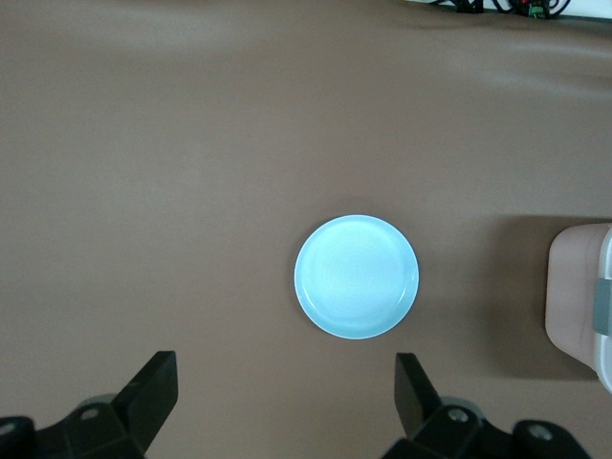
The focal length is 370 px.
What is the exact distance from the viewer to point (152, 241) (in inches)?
22.26

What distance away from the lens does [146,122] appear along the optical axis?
0.562 m

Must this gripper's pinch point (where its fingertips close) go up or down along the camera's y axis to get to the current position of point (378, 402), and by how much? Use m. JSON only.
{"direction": "down", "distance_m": 0.201}

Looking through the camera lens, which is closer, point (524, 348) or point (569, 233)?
point (569, 233)

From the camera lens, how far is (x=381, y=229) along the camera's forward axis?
56.2 centimetres

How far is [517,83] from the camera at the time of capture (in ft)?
1.884

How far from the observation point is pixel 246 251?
0.569 m

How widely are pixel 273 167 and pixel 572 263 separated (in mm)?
449

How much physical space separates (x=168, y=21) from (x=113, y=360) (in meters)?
0.526

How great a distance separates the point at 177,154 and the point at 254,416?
42.2 cm

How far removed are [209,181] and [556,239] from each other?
538mm

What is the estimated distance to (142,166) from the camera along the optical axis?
0.563m

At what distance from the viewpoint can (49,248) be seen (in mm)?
562

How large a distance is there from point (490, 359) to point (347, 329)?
23.3 cm

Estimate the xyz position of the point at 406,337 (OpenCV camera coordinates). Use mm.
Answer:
(152, 161, 576)

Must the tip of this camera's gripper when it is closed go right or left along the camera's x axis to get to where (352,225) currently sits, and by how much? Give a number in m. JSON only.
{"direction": "right", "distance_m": 0.076}

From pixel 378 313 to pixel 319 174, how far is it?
23.0cm

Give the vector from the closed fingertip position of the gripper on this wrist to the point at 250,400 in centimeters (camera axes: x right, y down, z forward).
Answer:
(-8.1, 19.6, 40.8)

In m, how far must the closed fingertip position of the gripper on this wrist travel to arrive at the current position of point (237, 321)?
0.424

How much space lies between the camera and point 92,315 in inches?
22.24

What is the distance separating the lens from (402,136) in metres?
0.571

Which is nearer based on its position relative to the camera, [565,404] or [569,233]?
[569,233]

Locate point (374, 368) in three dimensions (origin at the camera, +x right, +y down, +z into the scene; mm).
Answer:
(101, 210, 575)

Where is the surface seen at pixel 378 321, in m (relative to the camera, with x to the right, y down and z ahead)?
(0.105, 0.134, 0.564)
